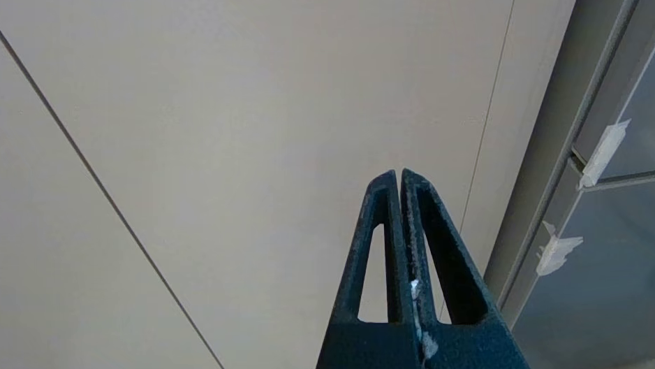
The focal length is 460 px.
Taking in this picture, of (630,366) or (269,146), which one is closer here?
(269,146)

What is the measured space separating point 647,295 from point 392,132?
61.1cm

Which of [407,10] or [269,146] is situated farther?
[269,146]

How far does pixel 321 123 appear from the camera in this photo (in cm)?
49.8

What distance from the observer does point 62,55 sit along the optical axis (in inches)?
16.04

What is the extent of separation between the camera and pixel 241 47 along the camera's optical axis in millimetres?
423

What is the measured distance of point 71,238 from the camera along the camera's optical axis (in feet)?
1.888

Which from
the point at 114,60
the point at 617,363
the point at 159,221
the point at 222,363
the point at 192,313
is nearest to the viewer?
the point at 114,60

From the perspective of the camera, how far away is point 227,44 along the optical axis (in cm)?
41.9

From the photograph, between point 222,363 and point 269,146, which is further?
point 222,363

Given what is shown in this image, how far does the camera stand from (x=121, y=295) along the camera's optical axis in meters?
0.678

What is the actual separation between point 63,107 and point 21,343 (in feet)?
1.627

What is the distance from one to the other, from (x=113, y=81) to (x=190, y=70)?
70 mm

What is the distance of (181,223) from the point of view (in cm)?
58.4

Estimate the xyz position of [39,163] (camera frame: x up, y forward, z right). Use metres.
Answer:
(0.021, 0.488, -0.293)

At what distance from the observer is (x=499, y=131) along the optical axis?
1.790ft

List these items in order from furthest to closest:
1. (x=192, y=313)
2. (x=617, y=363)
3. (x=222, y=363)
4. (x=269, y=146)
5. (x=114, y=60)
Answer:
(x=617, y=363), (x=222, y=363), (x=192, y=313), (x=269, y=146), (x=114, y=60)

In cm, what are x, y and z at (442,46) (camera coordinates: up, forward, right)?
(13.6, 44.8, 11.4)

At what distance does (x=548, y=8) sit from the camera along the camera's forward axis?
43.5cm

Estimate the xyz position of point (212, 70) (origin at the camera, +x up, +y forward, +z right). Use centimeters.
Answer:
(10.5, 43.6, -10.5)

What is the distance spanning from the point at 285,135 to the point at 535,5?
0.923 ft

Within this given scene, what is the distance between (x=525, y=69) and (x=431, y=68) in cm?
10.9

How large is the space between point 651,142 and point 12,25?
611 millimetres
